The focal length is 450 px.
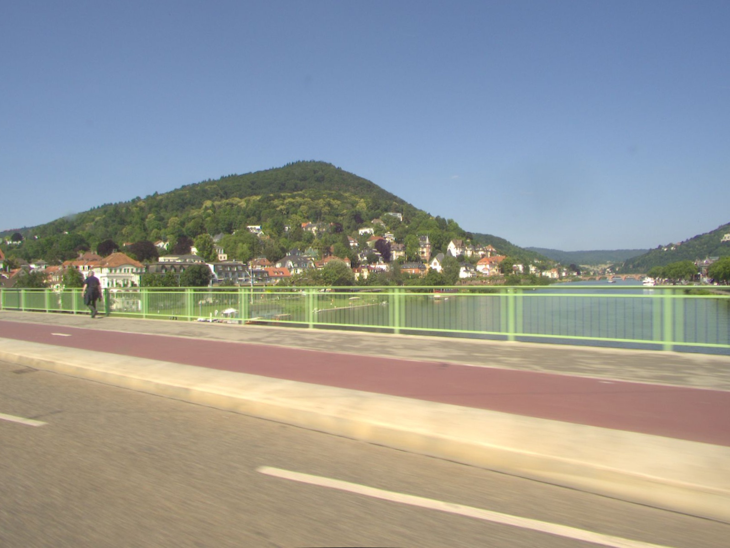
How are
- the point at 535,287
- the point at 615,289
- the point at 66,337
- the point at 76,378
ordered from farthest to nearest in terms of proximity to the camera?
the point at 66,337 → the point at 535,287 → the point at 615,289 → the point at 76,378

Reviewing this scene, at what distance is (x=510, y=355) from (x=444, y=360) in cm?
121

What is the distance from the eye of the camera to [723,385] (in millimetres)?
5479

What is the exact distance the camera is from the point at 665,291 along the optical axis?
741cm

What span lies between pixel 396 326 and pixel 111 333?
7.35m

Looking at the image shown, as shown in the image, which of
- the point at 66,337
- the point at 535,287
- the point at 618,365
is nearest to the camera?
the point at 618,365

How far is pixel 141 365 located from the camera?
717cm

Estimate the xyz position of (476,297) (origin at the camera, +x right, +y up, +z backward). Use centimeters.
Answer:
(223, -45, -906)

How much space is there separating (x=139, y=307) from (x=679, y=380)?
50.8 feet

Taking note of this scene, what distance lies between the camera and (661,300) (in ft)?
24.9

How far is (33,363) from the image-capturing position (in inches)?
321

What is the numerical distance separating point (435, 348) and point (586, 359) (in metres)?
2.45

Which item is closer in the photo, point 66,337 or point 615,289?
point 615,289

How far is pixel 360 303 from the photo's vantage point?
10515mm

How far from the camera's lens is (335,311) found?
36.4 ft

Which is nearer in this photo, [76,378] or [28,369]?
[76,378]

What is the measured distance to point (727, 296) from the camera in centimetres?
707

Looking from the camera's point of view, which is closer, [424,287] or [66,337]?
[424,287]

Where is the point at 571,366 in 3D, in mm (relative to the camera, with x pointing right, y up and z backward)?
(3030, -1299, -6665)

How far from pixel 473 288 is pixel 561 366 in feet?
9.30

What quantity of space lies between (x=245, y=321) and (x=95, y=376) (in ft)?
19.1

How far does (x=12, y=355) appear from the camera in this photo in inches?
344

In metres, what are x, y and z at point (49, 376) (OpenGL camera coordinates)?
(-5.32, -1.66, -7.31)
